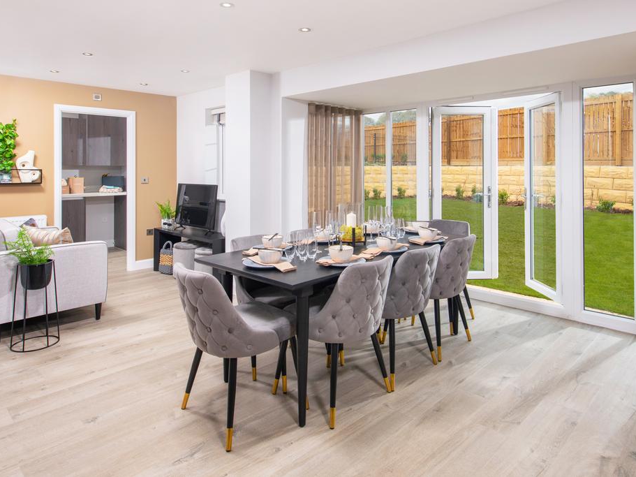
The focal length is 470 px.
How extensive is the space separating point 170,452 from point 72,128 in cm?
660

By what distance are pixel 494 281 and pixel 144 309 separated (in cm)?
442

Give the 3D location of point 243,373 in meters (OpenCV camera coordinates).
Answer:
(-0.49, 0.89, 3.07)

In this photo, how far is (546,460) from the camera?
216 centimetres

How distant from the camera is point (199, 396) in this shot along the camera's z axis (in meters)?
2.75

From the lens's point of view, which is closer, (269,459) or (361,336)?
(269,459)

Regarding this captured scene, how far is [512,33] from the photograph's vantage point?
329 cm

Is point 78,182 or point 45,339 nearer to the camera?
point 45,339

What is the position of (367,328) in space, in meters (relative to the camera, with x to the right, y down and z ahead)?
(0.27, 0.49, 2.56)

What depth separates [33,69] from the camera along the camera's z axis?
498cm

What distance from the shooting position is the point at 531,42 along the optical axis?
126 inches

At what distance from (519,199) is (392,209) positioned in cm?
186

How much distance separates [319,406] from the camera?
8.72ft

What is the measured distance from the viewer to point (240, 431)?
2.38 m

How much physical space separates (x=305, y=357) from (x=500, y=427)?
42.6 inches

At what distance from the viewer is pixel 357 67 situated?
14.2 feet

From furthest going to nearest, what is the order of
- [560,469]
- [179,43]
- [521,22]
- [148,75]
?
[148,75], [179,43], [521,22], [560,469]

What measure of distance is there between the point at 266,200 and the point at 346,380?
2724 mm

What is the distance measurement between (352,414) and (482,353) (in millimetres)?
1359

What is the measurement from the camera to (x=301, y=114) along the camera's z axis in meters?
5.25

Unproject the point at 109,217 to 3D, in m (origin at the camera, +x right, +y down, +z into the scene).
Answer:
(-3.69, -0.37, 8.21)

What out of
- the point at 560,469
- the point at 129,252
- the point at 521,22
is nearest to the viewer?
the point at 560,469

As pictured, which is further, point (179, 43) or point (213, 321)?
point (179, 43)
